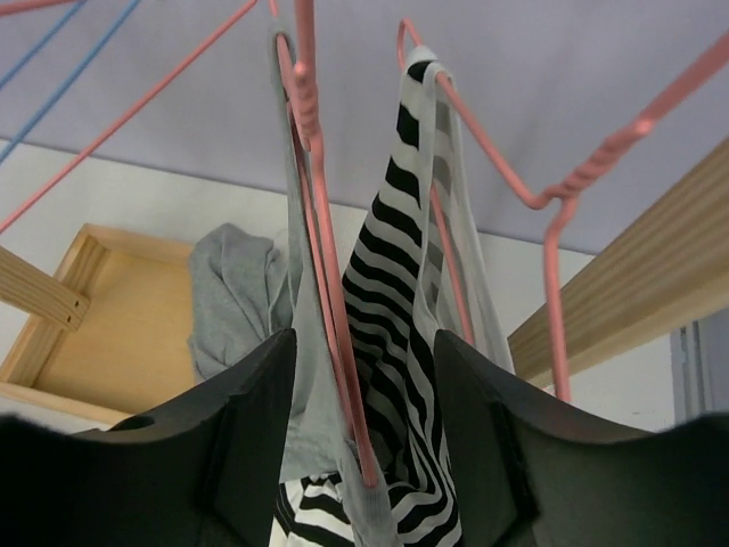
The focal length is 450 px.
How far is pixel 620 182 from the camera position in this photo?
0.527 m

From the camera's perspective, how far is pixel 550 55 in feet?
1.300

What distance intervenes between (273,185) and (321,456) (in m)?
0.410

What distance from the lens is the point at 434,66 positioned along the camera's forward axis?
0.740 feet

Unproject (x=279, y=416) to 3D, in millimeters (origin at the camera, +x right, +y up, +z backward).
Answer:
(-23, -35, -113)

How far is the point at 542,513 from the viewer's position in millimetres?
60

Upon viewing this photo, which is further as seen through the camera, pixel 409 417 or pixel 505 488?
pixel 409 417

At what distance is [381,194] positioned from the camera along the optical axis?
32.3cm

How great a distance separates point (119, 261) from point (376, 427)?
0.436 metres

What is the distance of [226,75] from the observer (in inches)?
19.78

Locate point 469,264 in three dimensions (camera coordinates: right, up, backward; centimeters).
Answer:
(5.3, 0.7, -23.5)

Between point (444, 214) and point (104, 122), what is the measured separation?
0.591 metres

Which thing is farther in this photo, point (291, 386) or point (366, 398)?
point (366, 398)

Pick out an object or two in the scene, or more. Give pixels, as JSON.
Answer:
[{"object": "pink hanger", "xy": [326, 285]}]

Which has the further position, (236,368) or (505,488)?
(236,368)

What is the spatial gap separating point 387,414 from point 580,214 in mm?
368

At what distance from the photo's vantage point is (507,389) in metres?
0.091

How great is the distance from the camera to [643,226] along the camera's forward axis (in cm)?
18.4
